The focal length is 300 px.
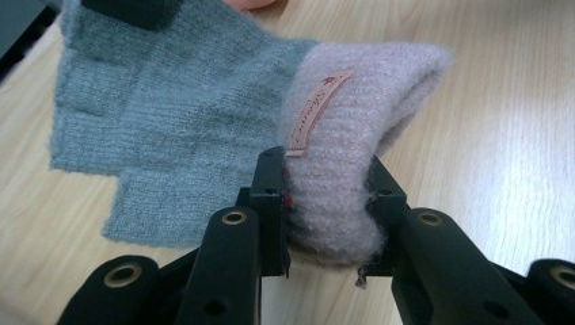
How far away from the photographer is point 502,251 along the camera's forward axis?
15.2 centimetres

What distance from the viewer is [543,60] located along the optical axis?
0.190 m

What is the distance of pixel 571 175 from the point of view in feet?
0.517

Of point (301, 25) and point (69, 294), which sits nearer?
point (69, 294)

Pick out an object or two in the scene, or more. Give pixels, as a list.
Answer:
- grey knit glove (163,115)

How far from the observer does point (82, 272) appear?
0.220 m

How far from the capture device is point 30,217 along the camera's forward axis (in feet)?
0.858

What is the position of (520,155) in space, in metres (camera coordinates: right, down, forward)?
(0.135, -0.005, 0.169)

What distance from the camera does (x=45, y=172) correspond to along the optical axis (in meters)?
0.282

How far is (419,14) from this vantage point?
23.5 centimetres

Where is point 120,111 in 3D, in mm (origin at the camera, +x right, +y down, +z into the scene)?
(-67, -20, 117)

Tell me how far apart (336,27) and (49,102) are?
12.93 inches

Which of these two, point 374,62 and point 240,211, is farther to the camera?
point 374,62

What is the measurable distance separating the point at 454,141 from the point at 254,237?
166mm

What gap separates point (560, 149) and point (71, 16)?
24.1cm

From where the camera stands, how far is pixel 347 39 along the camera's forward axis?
24.5 centimetres

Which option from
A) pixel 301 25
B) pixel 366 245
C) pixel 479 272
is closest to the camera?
pixel 479 272

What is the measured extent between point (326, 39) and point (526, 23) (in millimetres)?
143
